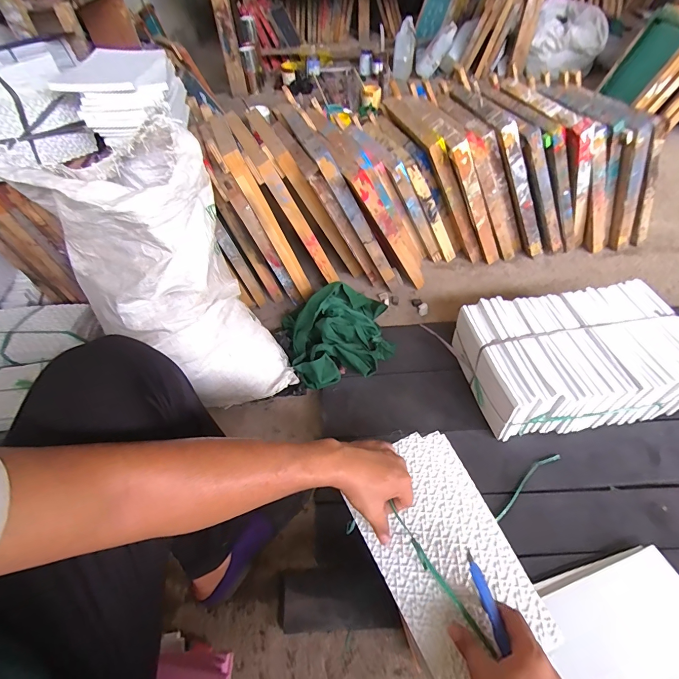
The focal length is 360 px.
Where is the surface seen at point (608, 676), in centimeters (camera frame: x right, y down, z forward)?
(40.6, 50.8, 54.3)

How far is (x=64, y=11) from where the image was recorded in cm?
111.4

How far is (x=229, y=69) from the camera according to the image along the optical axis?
2.177 m

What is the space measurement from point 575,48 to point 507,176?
185.5 cm

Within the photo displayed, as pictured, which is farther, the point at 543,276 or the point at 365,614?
the point at 543,276

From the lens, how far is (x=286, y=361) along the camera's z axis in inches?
36.21

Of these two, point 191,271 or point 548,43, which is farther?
point 548,43

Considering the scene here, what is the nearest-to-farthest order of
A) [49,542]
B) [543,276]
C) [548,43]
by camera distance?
[49,542] → [543,276] → [548,43]

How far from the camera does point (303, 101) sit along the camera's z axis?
1.840 metres

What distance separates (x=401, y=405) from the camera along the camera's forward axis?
84.8 centimetres

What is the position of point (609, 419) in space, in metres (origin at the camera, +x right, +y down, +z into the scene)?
(0.589, 0.174, 0.785)

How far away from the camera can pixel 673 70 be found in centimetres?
145.7

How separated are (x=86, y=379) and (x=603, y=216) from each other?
134.9cm

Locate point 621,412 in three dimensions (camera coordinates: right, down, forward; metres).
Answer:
(0.605, 0.157, 0.770)

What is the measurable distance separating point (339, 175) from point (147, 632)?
84.9 centimetres

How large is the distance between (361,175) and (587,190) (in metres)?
0.697

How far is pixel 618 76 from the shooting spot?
5.291 feet

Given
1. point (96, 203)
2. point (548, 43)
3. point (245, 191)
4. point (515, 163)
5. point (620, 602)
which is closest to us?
point (96, 203)

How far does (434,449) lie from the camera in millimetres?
576

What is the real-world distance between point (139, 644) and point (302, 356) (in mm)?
585

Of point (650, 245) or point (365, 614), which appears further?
point (650, 245)

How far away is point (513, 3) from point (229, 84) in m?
1.684

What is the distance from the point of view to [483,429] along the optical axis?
81.3 centimetres
